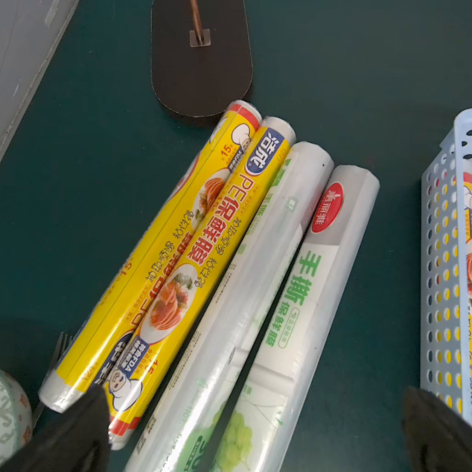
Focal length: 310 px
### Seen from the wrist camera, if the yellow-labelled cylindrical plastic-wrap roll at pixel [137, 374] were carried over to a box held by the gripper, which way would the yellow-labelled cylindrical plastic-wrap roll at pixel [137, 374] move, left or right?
right

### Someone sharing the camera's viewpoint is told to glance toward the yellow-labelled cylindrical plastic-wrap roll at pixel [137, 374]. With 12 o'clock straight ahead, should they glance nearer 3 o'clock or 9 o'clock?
9 o'clock

